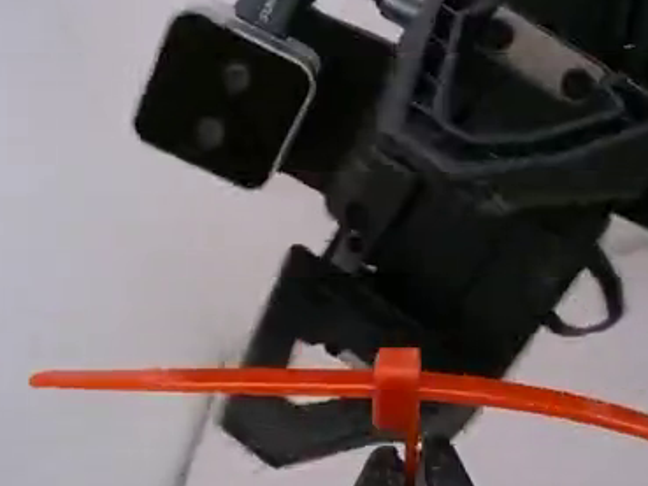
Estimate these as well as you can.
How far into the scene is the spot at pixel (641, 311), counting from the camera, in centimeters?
Roughly 81.0 cm.
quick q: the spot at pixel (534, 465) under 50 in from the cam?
Yes
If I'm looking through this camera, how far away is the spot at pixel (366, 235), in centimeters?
About 19.1 cm from the camera.
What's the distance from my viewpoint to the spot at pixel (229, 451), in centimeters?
Somewhere near 84.3 cm.
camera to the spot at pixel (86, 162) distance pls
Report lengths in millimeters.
Roughly 861 mm.
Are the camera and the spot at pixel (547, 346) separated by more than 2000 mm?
No
